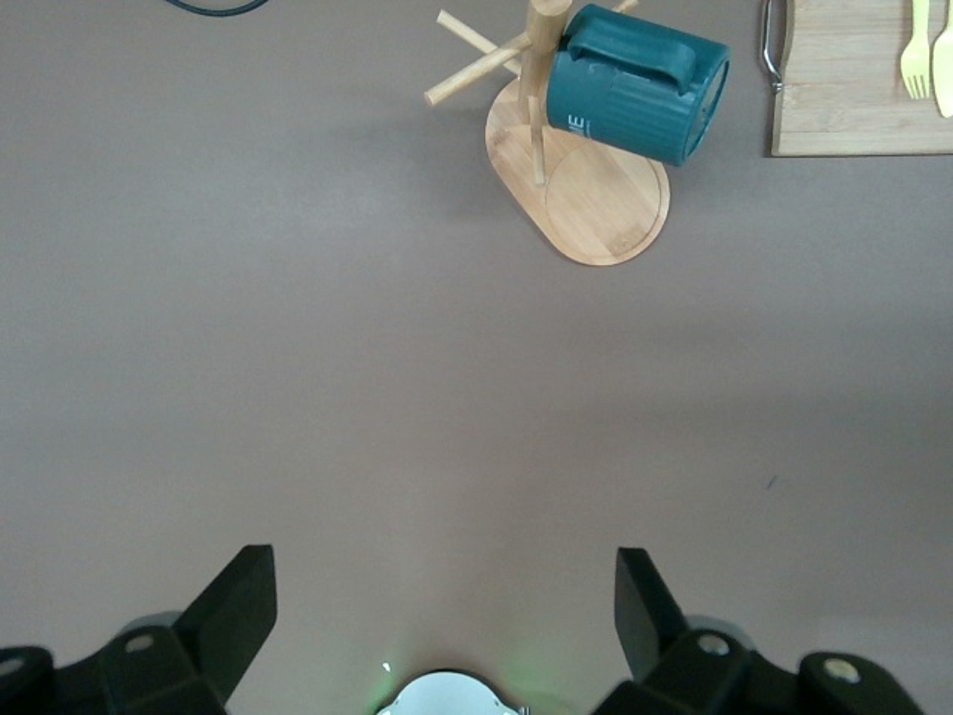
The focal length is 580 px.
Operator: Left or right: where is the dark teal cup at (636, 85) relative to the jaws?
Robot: Right
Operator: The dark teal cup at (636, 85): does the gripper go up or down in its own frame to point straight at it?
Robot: Up
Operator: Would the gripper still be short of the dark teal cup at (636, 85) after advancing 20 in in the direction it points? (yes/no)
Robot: No
